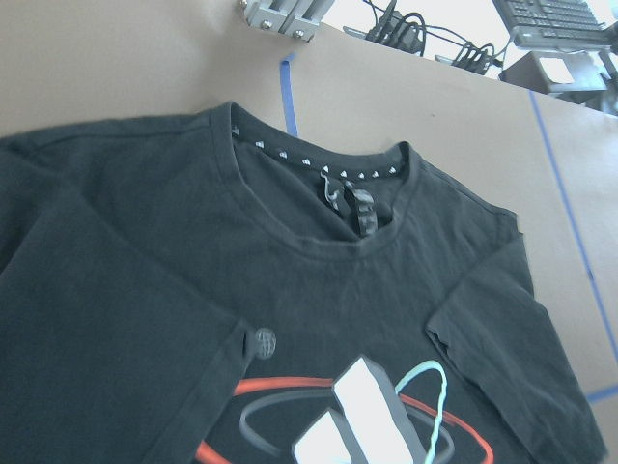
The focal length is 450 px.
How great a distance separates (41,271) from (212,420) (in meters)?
0.132

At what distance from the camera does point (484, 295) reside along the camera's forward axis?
1.382 ft

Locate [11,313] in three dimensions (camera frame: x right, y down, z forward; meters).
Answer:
(-0.156, 0.041, 0.234)

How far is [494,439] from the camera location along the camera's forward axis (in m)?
0.377

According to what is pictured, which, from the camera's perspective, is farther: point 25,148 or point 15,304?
point 25,148

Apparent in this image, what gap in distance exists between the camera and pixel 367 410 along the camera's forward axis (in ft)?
1.083

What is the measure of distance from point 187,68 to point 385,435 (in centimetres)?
31.7

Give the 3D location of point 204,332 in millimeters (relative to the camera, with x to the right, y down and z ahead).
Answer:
(-68, 63, 288)

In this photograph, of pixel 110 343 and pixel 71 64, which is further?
pixel 71 64

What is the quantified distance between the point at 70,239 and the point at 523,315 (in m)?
0.385

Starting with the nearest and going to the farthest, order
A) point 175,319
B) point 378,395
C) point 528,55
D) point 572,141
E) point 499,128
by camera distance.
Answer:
point 175,319 < point 378,395 < point 499,128 < point 572,141 < point 528,55

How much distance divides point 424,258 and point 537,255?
0.185 m

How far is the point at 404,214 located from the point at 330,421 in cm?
19.1

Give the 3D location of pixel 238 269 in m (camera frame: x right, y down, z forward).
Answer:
(-0.050, 0.024, 0.313)

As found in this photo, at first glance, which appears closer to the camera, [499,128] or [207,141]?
[207,141]

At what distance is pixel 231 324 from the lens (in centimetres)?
29.9

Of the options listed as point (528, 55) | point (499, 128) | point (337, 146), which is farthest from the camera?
point (528, 55)

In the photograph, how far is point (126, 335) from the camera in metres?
0.265

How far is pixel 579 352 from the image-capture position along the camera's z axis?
48.9 centimetres

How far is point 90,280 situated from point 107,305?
0.059ft

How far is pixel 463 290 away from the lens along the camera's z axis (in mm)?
415

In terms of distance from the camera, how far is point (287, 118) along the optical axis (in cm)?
38.6

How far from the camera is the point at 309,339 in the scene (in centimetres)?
32.4
